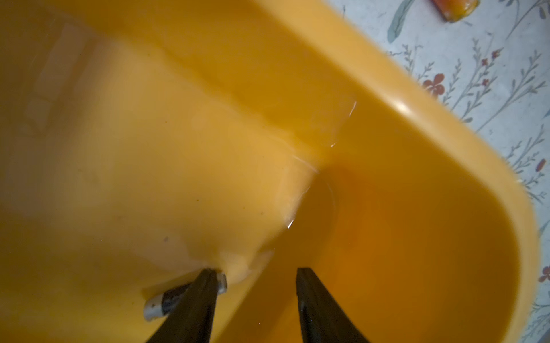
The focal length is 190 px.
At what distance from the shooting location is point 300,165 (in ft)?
0.30

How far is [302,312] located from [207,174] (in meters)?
0.07

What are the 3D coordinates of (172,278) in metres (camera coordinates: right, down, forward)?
(-0.045, 0.051, 0.097)

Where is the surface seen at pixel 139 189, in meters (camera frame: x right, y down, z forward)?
(-0.054, 0.008, 0.085)

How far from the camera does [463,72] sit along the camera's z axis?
0.10m

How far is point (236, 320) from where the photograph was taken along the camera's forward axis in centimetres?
10.8

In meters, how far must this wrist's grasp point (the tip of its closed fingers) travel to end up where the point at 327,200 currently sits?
0.05

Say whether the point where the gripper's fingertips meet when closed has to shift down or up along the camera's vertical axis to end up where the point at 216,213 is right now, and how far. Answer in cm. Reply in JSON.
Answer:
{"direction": "up", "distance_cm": 3.1}

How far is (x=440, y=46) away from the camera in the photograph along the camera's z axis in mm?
90

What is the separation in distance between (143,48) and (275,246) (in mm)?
100

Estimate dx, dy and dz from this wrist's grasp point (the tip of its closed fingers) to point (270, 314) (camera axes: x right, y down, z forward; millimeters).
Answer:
(4, 28, 15)

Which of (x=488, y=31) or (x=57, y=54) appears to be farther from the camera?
(x=488, y=31)

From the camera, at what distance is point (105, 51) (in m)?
0.07

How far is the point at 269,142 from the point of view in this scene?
0.288 feet

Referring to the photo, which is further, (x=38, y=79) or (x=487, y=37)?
(x=487, y=37)

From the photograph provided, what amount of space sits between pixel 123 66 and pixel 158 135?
27mm

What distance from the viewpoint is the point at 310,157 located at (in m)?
0.09

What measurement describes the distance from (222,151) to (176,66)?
0.04 meters

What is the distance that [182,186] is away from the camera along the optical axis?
0.09 metres

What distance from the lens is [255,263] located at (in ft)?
0.33

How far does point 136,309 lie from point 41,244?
0.05 meters

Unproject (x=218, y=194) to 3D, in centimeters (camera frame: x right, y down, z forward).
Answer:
(-2.1, 1.1, 9.0)

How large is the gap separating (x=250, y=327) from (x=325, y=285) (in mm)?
51

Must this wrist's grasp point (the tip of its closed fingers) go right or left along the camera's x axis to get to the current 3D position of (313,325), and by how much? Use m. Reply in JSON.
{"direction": "right", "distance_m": 0.018}
